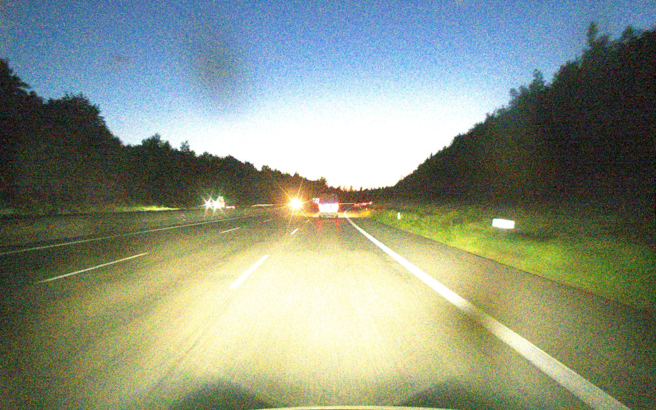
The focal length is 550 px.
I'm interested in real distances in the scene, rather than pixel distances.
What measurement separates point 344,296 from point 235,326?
2.81m

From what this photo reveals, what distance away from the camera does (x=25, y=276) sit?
36.9 feet

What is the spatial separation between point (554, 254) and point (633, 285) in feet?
11.8

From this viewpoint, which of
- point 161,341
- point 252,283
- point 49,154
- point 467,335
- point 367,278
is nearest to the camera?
point 161,341

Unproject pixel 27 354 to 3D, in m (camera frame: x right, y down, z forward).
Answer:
(-3.10, 1.47, 5.58)

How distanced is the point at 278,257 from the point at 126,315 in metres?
8.58

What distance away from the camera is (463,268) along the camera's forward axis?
14.0m

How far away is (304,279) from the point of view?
11403mm

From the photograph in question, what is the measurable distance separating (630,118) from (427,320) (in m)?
20.5

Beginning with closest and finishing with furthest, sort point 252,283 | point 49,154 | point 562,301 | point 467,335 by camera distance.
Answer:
point 467,335 < point 562,301 < point 252,283 < point 49,154

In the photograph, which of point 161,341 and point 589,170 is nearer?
point 161,341

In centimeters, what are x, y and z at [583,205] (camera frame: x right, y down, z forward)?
(943, 14, 2083)

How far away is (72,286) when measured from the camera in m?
9.99

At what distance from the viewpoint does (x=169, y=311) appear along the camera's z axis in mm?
7911

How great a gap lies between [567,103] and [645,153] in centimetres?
2021

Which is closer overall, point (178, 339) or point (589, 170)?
point (178, 339)

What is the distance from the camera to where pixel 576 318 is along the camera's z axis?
7.79m

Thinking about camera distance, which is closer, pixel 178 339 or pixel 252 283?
pixel 178 339

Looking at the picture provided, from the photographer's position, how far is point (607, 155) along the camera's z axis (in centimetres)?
2433

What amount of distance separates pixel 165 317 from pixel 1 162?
184 ft

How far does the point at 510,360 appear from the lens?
18.5ft

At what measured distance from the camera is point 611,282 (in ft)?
34.6

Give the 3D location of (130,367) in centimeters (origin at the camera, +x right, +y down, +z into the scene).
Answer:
(-192, 150, 522)
